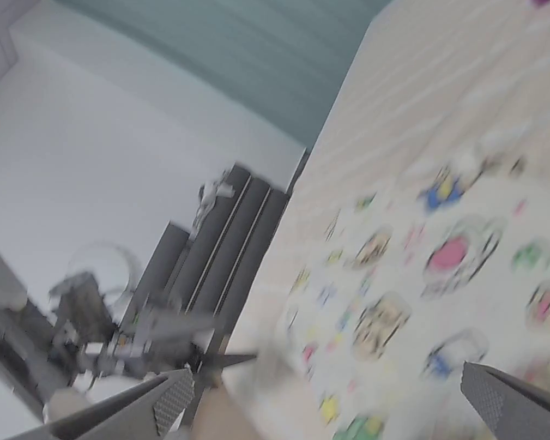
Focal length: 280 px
the point at (108,14) distance from lens:
179.4 centimeters
viewer distance to the point at (82,344):
27.6 centimeters
the point at (339,333)–the point at (172,406) distance:
19.6 centimeters
the point at (423,311)-to-point at (263,66) depth gap:
171.3 centimeters
the point at (229,0) camera depth:
150.5 centimeters
range to the point at (339,333):
24.5 centimeters
camera depth of the point at (172,406):
7.9 centimeters
distance between the point at (82,344) and the point at (108,14):
255.4 centimeters
